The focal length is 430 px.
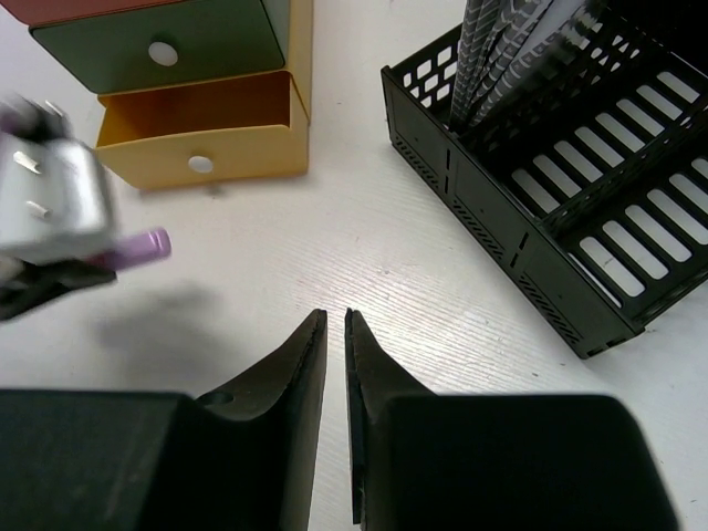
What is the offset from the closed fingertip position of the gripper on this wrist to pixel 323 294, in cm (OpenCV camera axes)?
(-2.0, 0.3, 22.4)

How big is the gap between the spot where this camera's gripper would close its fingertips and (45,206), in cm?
12.4

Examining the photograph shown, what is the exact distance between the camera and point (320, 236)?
1.289 feet

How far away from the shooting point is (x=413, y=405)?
1.34 inches

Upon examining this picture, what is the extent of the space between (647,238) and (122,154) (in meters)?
0.451

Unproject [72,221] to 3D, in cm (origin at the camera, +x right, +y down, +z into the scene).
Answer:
(-11.5, -2.1, 17.6)

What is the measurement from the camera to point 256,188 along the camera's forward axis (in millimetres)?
423

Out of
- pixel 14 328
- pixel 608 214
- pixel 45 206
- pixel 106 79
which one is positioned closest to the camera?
pixel 45 206

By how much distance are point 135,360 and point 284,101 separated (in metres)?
0.287

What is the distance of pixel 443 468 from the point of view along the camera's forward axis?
0.031 m

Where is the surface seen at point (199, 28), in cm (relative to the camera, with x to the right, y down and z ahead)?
(-11.8, -18.6, 32.8)

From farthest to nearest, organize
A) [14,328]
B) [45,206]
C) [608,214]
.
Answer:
[14,328]
[608,214]
[45,206]

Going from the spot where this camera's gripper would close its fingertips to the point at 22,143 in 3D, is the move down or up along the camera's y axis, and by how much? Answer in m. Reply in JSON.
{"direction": "up", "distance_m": 0.067}

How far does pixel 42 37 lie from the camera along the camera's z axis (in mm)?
335

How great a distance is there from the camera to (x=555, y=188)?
36.4 centimetres

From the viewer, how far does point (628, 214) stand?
1.155ft

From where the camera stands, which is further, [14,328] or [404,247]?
[14,328]

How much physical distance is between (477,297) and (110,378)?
0.324m

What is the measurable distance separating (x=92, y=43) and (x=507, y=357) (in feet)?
1.338

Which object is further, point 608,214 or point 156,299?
point 156,299

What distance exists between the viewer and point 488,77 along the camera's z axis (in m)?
0.261

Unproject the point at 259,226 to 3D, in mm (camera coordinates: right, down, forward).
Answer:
(-89, -43, 407)

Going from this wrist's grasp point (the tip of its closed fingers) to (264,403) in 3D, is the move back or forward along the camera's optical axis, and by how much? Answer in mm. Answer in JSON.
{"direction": "back", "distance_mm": 76}

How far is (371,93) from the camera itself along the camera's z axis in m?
0.440

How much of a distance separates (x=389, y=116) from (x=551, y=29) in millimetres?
164

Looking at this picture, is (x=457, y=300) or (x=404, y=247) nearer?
(x=457, y=300)

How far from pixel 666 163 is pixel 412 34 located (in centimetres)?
27.6
